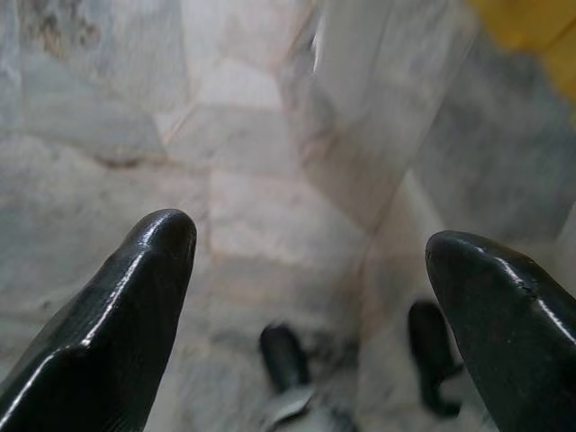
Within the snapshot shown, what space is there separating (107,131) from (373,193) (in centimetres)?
52.0

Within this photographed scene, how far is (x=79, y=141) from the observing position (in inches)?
27.13

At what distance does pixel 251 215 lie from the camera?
0.683 m

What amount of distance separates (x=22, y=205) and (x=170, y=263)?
758mm

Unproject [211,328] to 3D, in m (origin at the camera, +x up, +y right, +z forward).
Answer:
(-0.201, -0.145, 0.654)

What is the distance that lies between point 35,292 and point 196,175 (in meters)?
0.356

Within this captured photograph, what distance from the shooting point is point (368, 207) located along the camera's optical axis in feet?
2.269

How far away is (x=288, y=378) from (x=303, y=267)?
191mm

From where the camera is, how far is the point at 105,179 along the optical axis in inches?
26.84

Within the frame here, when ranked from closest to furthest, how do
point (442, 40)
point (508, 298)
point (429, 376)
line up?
point (508, 298), point (429, 376), point (442, 40)

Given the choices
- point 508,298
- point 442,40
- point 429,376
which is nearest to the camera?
point 508,298

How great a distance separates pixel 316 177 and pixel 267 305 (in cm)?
25.4

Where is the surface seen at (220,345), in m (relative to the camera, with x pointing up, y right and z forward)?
(-0.231, -0.127, 0.651)

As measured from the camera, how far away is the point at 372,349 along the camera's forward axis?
0.663 m

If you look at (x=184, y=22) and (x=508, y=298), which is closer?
(x=508, y=298)

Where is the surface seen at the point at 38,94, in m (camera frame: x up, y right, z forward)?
(0.234, -0.489, 0.697)

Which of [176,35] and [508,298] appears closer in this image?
[508,298]

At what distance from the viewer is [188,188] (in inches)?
26.96

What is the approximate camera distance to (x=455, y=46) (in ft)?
2.428

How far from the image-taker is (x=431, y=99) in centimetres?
72.3

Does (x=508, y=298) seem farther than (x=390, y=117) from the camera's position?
No

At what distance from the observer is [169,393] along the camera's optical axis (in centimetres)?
63.8

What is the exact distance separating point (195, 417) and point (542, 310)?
0.696 m
